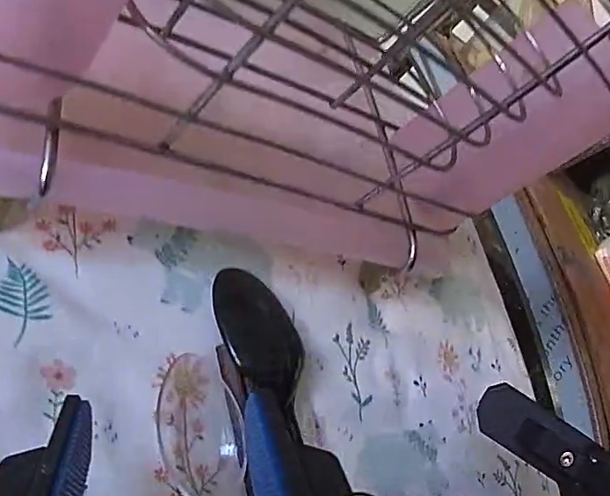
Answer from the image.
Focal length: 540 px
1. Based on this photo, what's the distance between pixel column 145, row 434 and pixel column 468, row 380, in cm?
~20.7 cm.
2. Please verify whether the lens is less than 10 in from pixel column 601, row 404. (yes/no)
No.
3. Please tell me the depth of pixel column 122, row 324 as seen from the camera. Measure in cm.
~17.7 cm.
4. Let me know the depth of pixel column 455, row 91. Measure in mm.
~250 mm.
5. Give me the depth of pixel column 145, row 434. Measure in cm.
~16.2 cm.
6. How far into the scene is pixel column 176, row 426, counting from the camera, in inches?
~6.7 in.
